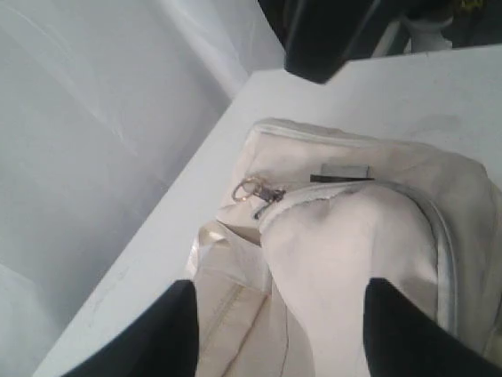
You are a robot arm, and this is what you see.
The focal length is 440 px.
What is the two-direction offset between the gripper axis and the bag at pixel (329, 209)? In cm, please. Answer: Right: 3.5cm / down: 3.8cm.
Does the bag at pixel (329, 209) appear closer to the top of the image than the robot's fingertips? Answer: Yes.
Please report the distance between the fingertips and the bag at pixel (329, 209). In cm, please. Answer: About 17.1cm.
